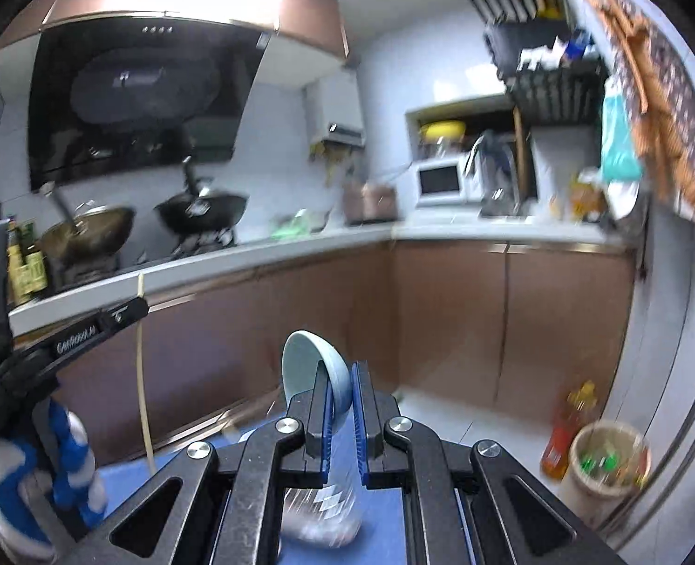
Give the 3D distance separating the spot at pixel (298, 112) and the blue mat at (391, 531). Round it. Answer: Just about 173 cm.
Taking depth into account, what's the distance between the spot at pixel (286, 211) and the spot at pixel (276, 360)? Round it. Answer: They're about 89 cm apart.
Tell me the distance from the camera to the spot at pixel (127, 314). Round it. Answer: Somewhere near 16 cm.
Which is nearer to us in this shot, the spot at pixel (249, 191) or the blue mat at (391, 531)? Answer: That would be the blue mat at (391, 531).
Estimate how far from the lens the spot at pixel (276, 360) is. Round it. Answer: The camera is 74 cm from the spot at pixel (276, 360).
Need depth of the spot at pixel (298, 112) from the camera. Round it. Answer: It's about 139 cm away.
